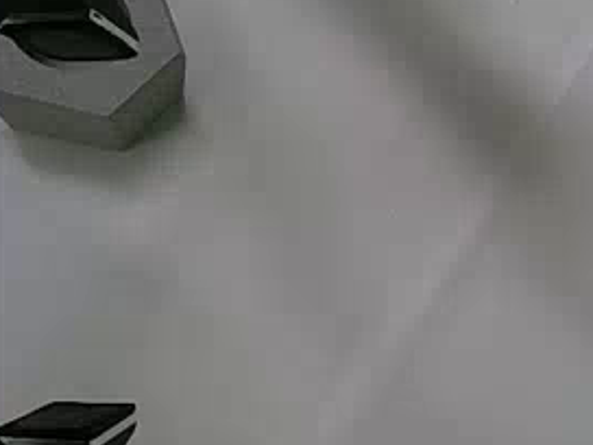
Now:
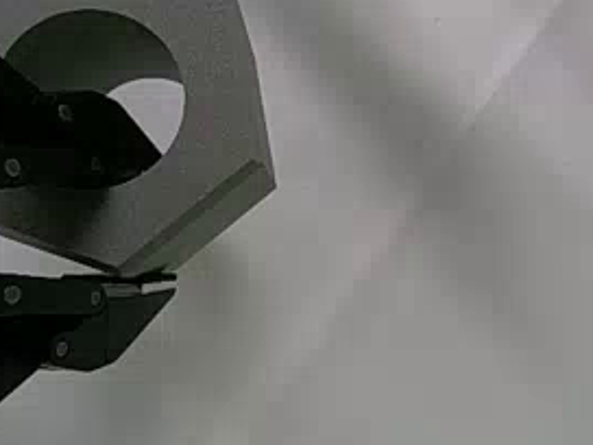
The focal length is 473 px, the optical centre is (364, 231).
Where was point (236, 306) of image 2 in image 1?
[336, 304]
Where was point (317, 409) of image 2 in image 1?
[408, 395]
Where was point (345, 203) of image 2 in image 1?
[430, 202]
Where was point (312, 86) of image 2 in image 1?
[398, 85]
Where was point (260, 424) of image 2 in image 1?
[360, 409]
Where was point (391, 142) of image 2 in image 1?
[473, 138]
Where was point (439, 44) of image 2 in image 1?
[520, 29]
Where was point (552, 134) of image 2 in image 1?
out of view
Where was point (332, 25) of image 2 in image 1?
[415, 19]
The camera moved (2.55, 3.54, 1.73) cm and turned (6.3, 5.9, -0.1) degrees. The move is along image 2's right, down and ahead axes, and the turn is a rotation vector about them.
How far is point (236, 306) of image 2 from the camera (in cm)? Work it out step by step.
Match in image 1: (336, 304)
Lens distortion: small
With the camera's turn undone = (336, 304) rotated by (-6.3, -5.9, 0.1) degrees = (285, 360)
Disparity in y = 360 - 306 = 54 px
Pixels from centre = 360 - 231 = 129 px
Depth = (focal length × move down - pixels from centre × move ahead) / disparity = (473 × 3.54 - 129 × 1.73) / 54 = (1674.42 - 223.17) / 54 = 1451.25 / 54 = 26.9 cm
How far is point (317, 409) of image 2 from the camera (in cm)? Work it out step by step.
Match in image 1: (408, 395)
Lens distortion: small
With the camera's turn undone = (408, 395) rotated by (-6.3, -5.9, 0.1) degrees = (360, 455)
Disparity in y = 455 - 409 = 46 px
Pixels from centre = 455 - 231 = 224 px
Depth = (focal length × move down - pixels from centre × move ahead) / disparity = (473 × 3.54 - 224 × 1.73) / 46 = (1674.42 - 387.52) / 46 = 1286.9 / 46 = 28.0 cm
